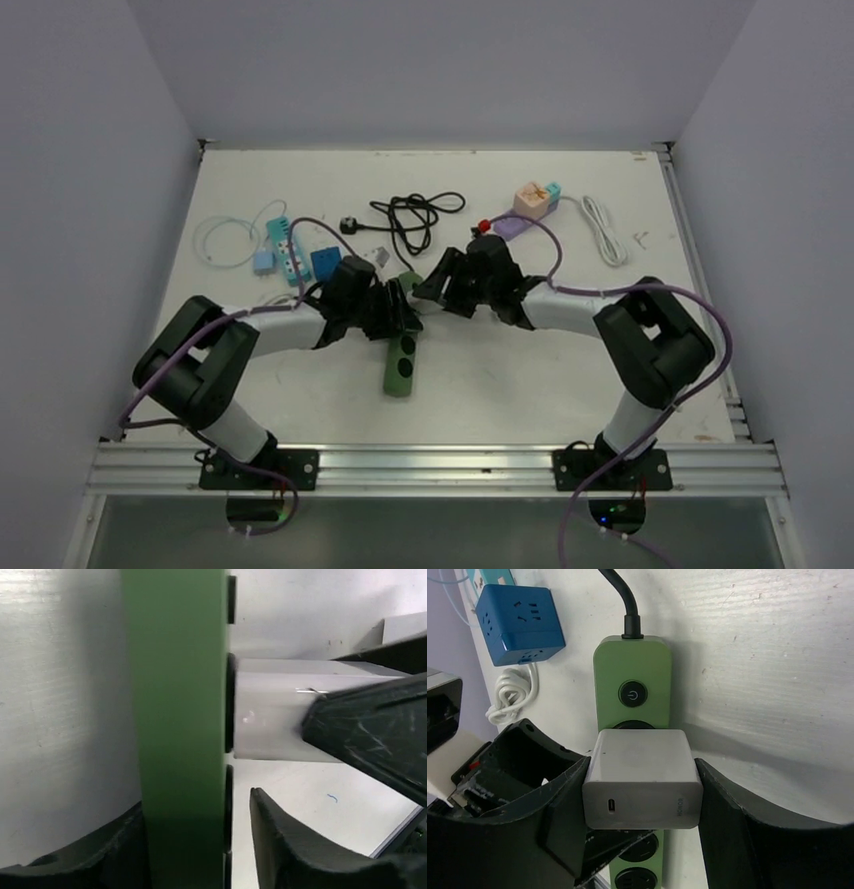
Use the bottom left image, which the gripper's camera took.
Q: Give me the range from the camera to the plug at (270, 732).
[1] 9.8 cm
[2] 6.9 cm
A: [1] 9.8 cm
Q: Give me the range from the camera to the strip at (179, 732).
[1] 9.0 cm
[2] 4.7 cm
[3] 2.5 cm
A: [1] 9.0 cm
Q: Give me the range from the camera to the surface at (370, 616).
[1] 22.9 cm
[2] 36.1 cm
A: [1] 22.9 cm
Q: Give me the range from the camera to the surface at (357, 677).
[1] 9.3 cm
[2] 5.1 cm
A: [1] 9.3 cm
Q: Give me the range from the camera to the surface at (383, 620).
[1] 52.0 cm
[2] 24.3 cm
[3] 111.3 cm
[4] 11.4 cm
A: [2] 24.3 cm
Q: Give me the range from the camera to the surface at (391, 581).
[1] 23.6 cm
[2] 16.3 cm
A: [1] 23.6 cm
